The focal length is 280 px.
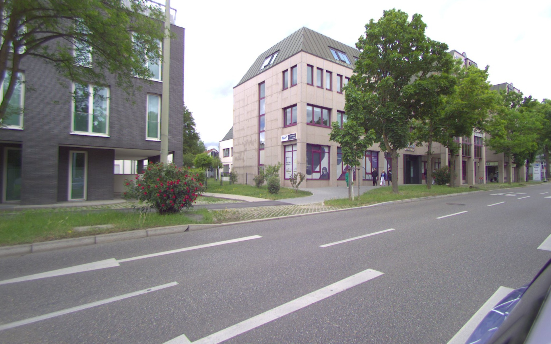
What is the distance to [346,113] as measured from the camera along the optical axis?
14970 millimetres

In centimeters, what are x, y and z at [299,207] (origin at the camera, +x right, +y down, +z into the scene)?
(120, 161, 1217)

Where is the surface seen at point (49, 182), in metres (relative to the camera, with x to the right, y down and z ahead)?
(-10.81, 0.66, 13.86)

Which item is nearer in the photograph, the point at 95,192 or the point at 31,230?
the point at 31,230

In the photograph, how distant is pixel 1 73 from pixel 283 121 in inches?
813

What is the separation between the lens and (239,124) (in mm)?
32132

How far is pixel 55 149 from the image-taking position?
46.0ft

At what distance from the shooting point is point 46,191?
13.8 metres

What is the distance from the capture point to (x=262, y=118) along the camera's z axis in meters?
30.2

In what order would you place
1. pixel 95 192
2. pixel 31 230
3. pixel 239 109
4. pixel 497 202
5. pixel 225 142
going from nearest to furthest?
pixel 31 230, pixel 497 202, pixel 95 192, pixel 239 109, pixel 225 142

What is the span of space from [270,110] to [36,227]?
2269 centimetres

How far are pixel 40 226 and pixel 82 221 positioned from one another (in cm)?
88

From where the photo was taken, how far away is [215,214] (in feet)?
31.4

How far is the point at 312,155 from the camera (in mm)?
24607

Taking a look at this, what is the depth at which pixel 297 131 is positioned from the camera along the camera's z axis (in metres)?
23.9

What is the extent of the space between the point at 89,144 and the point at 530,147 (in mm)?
47906

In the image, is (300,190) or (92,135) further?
(300,190)

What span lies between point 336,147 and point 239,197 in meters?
12.0

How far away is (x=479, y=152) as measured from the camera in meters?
37.0

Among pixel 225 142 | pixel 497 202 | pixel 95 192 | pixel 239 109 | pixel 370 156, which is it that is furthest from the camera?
pixel 225 142

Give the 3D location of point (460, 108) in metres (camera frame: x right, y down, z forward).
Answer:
(13.54, -4.19, 20.49)

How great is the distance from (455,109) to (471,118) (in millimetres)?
3374

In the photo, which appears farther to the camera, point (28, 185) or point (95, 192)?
point (95, 192)
